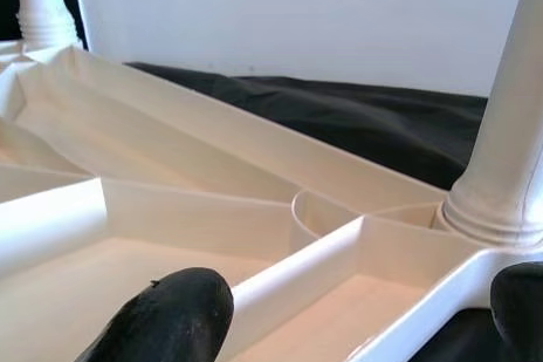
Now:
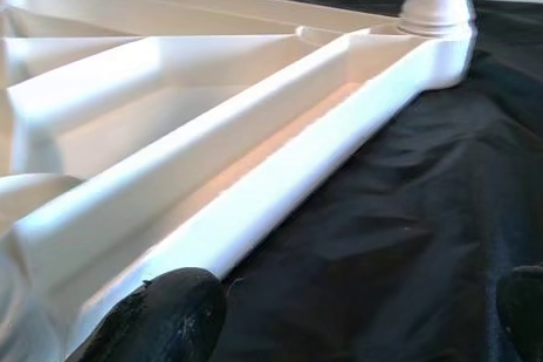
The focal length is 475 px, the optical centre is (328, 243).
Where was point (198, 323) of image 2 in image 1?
on the gripper
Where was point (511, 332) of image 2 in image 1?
on the gripper
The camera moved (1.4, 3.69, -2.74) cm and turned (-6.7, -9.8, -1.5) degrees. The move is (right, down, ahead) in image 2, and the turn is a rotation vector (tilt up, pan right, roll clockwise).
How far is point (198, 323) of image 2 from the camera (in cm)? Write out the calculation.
Match in image 1: it moves with the camera, so can't triangulate
Depth ≈ 8.4 cm
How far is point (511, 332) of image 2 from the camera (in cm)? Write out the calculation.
Match in image 1: it moves with the camera, so can't triangulate
Depth ≈ 9.4 cm
